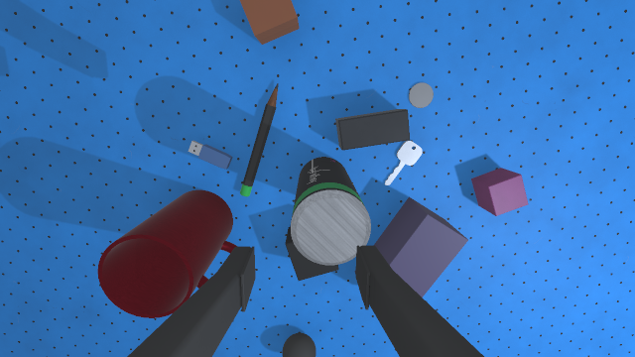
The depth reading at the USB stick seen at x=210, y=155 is 302 millimeters.
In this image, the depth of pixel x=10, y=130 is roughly 303 millimeters.
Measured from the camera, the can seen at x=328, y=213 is 188 millimeters away.
